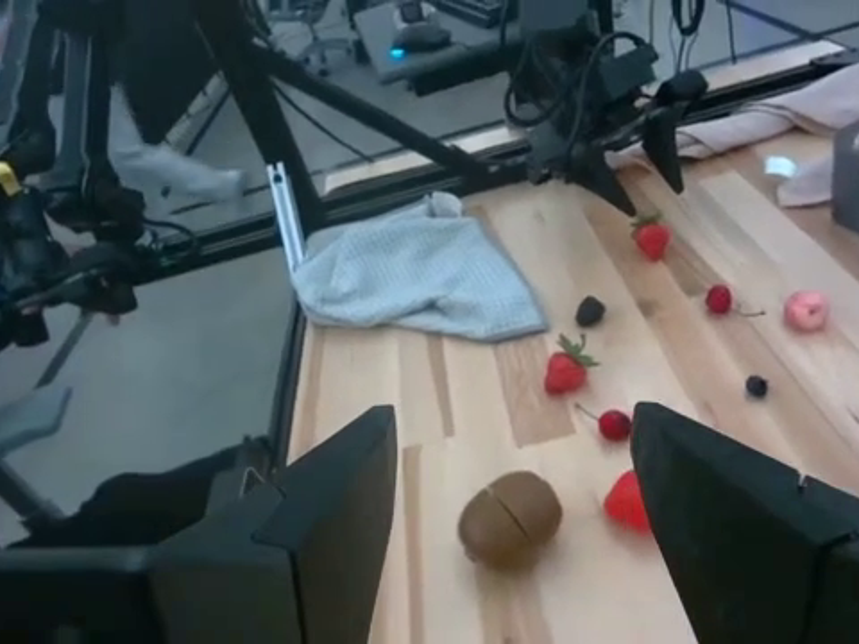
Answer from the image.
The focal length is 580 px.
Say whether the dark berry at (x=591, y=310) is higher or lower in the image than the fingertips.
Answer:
Higher.
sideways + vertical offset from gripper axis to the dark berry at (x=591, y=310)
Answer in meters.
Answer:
0.102 meters right and 0.108 meters down.
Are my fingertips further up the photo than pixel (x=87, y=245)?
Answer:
No.
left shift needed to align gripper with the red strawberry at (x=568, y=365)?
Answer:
No.
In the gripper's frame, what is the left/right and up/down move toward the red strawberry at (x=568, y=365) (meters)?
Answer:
0.072 meters right and 0.131 meters down.
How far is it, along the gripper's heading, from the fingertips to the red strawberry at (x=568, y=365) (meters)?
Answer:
0.316 meters.
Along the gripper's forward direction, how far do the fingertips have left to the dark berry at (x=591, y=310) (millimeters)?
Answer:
382 millimeters.
